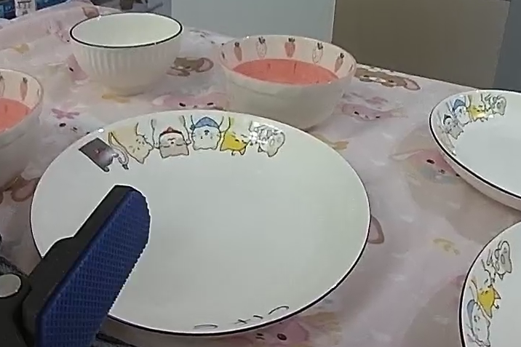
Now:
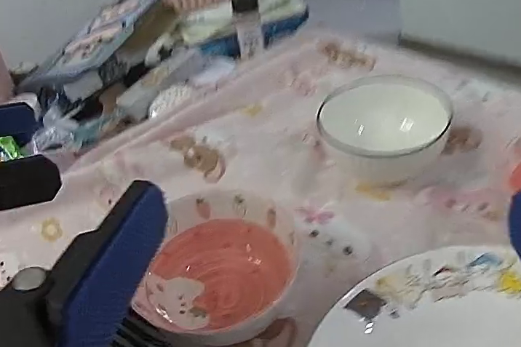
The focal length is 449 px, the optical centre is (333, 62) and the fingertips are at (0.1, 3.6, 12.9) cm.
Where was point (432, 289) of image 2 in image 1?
[160, 148]
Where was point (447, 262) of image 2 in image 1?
[171, 124]
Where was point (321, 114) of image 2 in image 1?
[74, 29]
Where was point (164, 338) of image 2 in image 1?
out of view
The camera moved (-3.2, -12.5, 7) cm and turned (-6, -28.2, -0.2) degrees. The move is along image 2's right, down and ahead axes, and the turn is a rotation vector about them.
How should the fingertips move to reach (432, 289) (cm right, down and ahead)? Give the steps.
In image 1: (160, 148)
Lens distortion: too large to triangulate
Depth by eye ≈ 27.2 cm
Right of the camera ≈ 6.8 cm
Down from the camera ≈ 15.5 cm
Offset = (right, down, depth) − fingertips = (6.8, 15.5, 27.2) − (0.1, 3.6, 12.9) = (6.7, 11.9, 14.3) cm
Would closing now pinch that exact spot? no
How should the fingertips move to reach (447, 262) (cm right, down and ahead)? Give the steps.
In image 1: (171, 124)
Lens distortion: too large to triangulate
Depth by eye ≈ 27.8 cm
Right of the camera ≈ 7.8 cm
Down from the camera ≈ 13.8 cm
Offset = (right, down, depth) − fingertips = (7.8, 13.8, 27.8) − (0.1, 3.6, 12.9) = (7.7, 10.2, 14.9) cm
Would closing now pinch that exact spot? no
